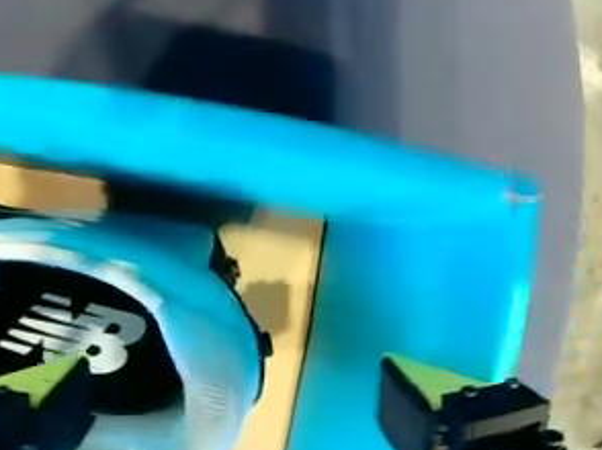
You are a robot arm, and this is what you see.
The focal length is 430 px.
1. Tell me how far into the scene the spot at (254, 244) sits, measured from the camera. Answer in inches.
It's roughly 8.6in from the lens.
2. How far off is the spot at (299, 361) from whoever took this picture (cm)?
Estimated at 23.1cm.
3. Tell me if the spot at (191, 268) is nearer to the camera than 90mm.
No
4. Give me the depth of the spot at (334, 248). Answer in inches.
I'd estimate 8.3in.
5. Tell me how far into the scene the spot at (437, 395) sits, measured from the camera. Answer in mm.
85mm from the camera.
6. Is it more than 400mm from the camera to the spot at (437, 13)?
No
